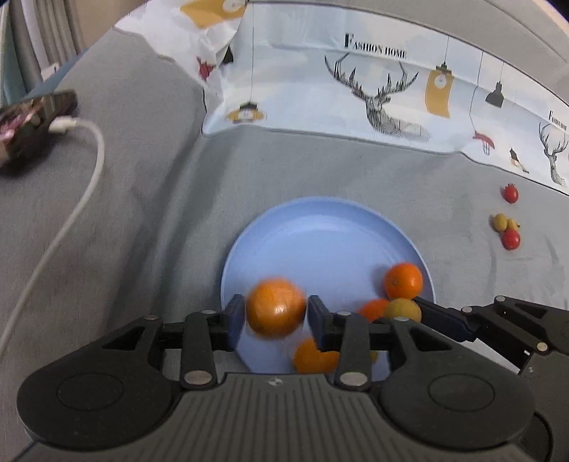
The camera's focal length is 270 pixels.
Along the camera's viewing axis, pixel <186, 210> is twenty-seven centimetres out.
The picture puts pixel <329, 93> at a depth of forty-three centimetres.
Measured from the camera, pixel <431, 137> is thirty-nine centimetres away.
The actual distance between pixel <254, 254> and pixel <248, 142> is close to eighteen centimetres.
